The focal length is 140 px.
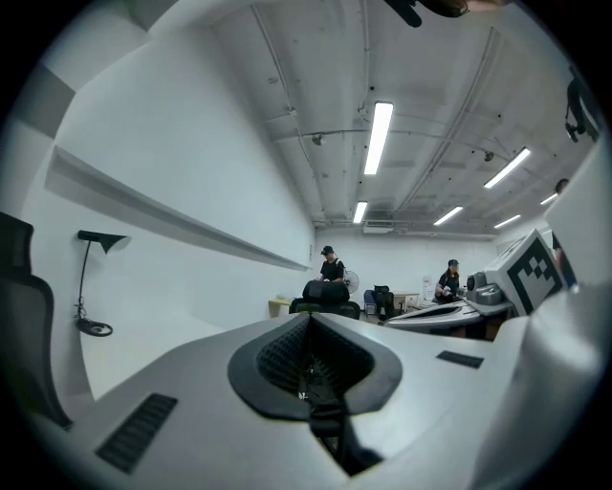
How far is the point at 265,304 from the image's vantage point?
2.031 metres

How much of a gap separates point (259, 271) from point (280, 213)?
943mm

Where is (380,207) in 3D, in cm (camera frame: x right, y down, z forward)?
(225.8, -109.2, 408.9)

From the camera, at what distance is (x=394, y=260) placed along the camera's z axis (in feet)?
14.750

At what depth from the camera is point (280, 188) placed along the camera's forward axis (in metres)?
2.205

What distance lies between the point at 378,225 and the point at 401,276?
6.294 ft

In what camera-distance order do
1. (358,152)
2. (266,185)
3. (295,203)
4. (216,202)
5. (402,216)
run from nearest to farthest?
(216,202) < (266,185) < (358,152) < (295,203) < (402,216)

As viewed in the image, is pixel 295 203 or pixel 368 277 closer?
pixel 295 203

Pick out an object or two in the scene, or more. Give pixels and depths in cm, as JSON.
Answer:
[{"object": "chair", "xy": [325, 295], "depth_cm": 104.5}]

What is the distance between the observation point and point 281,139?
177.7 cm

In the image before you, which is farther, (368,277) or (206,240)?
(368,277)

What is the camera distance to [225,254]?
1.295 meters

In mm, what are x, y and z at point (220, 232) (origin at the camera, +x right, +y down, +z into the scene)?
(-709, -87, 1080)

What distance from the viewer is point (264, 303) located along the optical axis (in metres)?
2.015

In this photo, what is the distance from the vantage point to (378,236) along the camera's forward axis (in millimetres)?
4813

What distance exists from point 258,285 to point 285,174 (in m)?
1.884

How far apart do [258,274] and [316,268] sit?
3323 millimetres

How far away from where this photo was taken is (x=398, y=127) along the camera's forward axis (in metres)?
1.620
